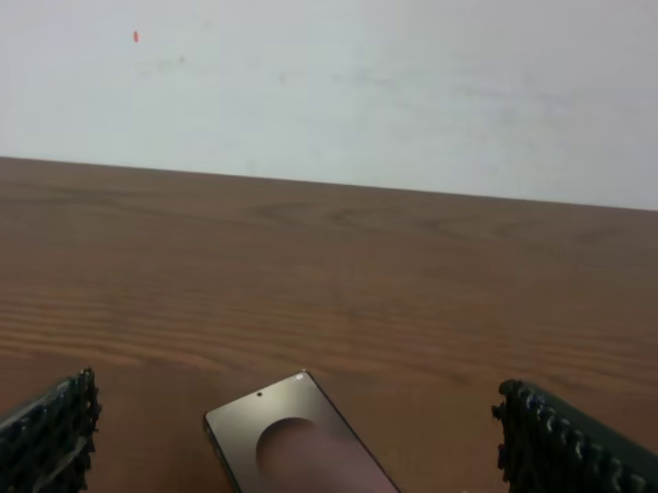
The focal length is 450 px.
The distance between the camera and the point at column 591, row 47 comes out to 56cm.
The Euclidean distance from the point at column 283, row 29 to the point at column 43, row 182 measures 37cm.
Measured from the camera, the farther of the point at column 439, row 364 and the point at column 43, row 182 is the point at column 43, row 182.
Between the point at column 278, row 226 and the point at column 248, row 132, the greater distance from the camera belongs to the point at column 248, row 132.
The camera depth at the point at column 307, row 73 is 56cm.
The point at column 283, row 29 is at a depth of 53cm.
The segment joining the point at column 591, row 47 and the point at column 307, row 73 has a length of 35cm.
